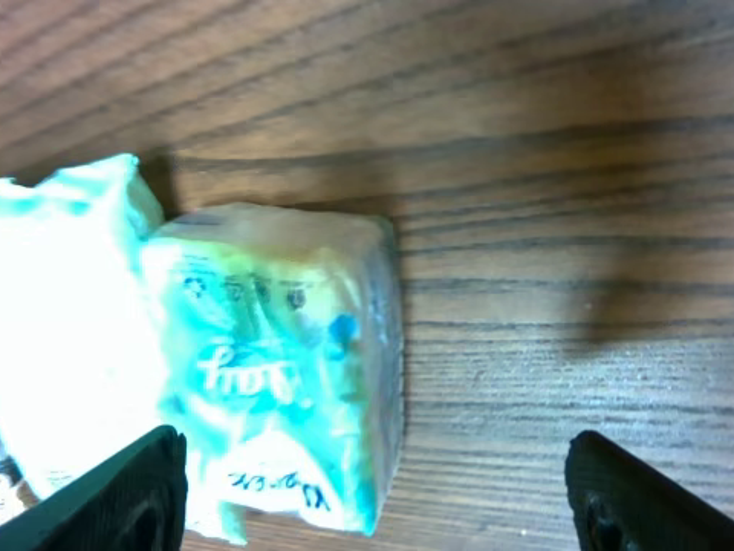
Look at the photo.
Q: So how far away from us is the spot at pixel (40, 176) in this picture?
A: Around 14 cm
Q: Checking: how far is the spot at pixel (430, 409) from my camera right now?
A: Around 13 cm
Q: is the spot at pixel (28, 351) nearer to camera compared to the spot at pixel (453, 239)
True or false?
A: False
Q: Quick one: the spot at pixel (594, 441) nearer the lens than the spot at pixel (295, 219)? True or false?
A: True
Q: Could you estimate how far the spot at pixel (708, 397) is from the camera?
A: Around 10 cm
